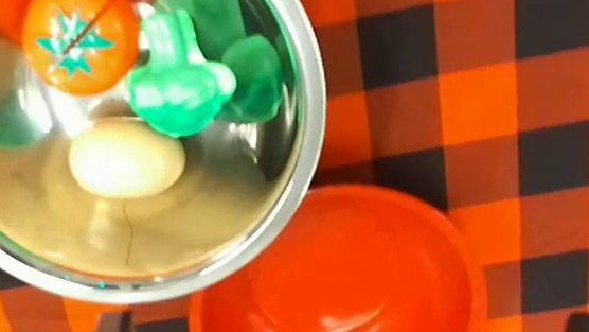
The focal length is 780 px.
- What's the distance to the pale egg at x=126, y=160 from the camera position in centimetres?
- approximately 41.1 cm
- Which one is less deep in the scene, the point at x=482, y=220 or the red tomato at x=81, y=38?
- the red tomato at x=81, y=38
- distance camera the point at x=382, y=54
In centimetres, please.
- approximately 43.5 cm
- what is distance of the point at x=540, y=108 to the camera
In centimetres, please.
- approximately 45.2 cm
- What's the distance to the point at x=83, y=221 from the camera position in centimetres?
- approximately 40.8 cm
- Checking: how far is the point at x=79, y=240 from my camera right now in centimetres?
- approximately 39.9 cm
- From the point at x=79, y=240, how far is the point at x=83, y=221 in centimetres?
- approximately 1.3 cm
